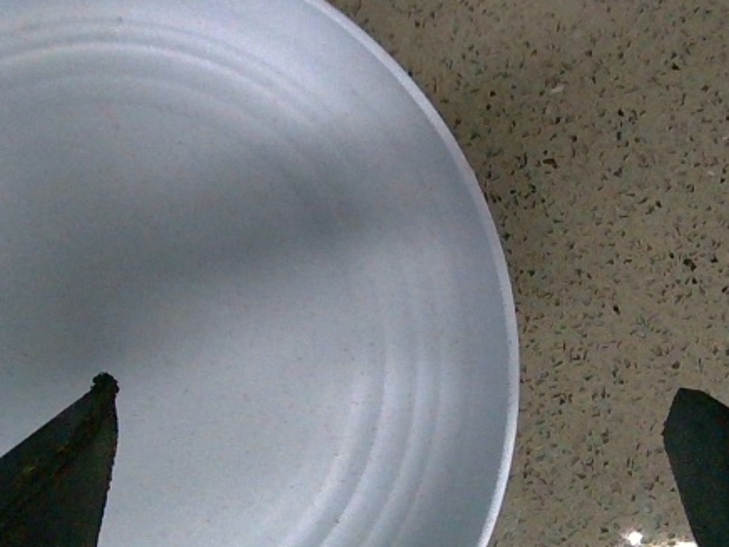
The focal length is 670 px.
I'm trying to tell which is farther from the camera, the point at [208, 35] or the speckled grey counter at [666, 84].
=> The speckled grey counter at [666, 84].
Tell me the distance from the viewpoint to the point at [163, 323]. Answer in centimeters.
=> 17.6cm.
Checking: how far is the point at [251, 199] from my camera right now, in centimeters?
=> 17.8cm.
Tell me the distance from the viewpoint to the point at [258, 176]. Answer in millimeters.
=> 178mm.
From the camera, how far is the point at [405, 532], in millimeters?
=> 177mm.
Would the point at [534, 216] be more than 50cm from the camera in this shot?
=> Nope.
